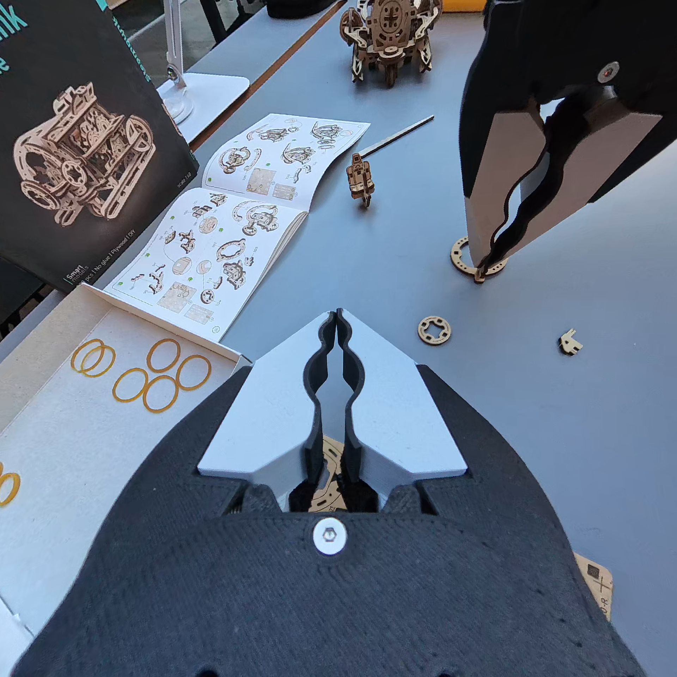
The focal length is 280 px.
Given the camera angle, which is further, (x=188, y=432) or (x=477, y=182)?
(x=477, y=182)

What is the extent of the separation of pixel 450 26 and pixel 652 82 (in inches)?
17.57

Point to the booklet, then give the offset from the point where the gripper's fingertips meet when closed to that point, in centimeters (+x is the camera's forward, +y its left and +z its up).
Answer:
(242,219), offset (11.5, 9.0, 9.7)

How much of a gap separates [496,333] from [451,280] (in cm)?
5.2

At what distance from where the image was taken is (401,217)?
25.2cm

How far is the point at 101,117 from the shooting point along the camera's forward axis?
236 millimetres

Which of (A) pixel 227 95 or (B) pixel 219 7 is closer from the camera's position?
(A) pixel 227 95

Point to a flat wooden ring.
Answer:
(462, 259)

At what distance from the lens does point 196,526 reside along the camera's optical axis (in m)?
0.05

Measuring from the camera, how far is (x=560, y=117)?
0.14 metres

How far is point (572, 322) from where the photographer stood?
0.613ft

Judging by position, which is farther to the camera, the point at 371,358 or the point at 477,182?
the point at 477,182

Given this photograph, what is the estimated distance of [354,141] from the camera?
306mm

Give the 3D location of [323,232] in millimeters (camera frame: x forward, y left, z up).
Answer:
(259, 14, 97)

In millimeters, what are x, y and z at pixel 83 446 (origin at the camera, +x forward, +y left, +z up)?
(202, 181, -76)

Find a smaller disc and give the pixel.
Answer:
(434, 330)

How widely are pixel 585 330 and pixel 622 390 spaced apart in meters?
0.04

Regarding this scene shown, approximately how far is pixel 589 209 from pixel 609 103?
13.2 cm

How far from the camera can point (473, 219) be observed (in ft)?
0.55

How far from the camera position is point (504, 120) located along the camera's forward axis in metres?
0.12
